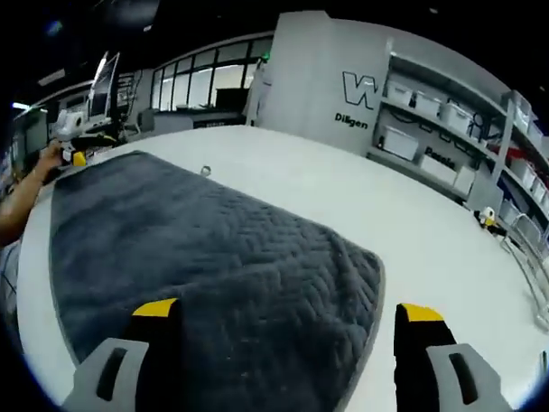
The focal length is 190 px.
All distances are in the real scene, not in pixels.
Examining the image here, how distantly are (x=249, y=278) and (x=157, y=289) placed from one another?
0.09 m

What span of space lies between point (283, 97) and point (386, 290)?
2.86 m

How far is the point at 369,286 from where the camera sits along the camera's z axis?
175mm

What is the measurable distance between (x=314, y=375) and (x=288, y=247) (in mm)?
145

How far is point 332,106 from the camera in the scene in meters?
2.28

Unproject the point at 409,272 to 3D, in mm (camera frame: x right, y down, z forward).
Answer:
(186, 89, 204)

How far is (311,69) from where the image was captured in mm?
2160

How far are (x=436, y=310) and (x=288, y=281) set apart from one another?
192 millimetres

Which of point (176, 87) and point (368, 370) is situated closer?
point (368, 370)

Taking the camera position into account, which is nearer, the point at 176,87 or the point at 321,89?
the point at 321,89

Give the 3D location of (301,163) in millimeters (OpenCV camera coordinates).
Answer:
(77, -126, 545)

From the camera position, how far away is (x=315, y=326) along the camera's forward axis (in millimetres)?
132

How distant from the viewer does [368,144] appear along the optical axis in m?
2.21

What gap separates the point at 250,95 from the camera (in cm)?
233.4

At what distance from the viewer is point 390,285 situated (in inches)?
7.23

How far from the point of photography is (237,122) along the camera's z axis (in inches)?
101.93

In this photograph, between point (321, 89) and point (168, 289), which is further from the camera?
point (321, 89)

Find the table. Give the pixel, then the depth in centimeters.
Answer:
(418,228), 31.7 centimeters
